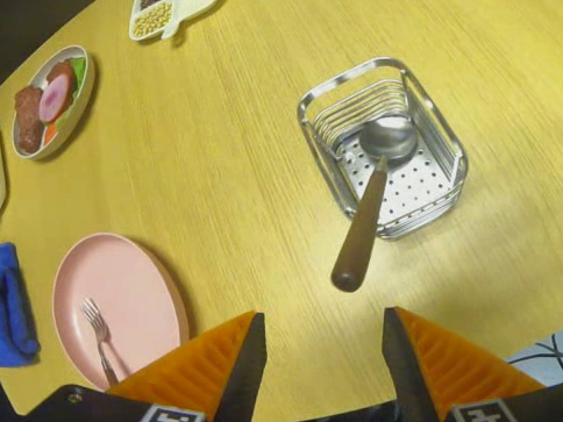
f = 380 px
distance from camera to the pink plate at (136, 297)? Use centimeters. Roughly 35.3 centimetres.
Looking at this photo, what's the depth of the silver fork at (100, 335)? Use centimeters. Roughly 36.2 centimetres.
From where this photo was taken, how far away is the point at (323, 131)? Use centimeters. Roughly 27.9 centimetres.
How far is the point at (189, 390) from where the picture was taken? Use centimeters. Roughly 9.5 centimetres.
